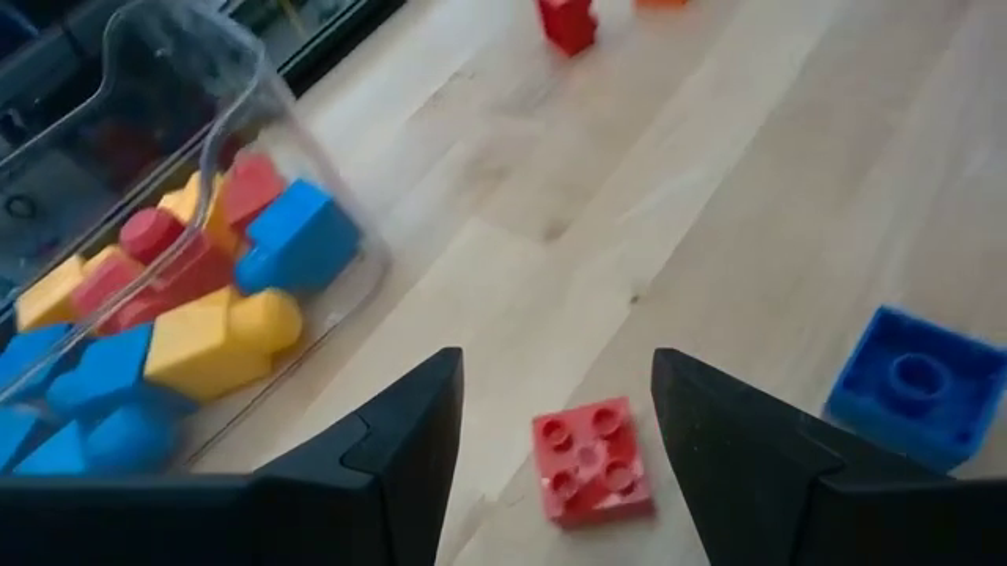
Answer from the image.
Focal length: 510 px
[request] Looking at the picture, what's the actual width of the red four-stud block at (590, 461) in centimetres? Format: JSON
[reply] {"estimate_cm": 3.2}
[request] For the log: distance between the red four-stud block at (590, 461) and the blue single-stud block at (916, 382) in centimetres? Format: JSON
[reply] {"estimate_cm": 9.4}
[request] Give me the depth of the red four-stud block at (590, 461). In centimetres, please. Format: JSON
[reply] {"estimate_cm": 15.6}
